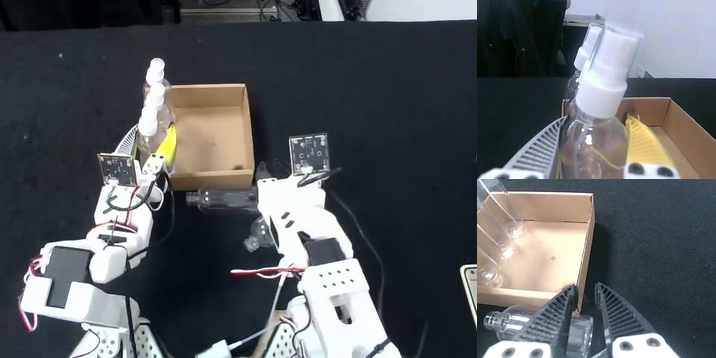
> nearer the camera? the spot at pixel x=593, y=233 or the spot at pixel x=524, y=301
The spot at pixel x=524, y=301.
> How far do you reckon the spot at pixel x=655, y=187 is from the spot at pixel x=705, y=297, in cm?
Approximately 20.5 cm.
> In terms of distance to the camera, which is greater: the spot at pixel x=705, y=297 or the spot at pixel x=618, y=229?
The spot at pixel x=618, y=229.
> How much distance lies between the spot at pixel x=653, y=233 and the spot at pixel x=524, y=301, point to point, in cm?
Approximately 19.4 cm.
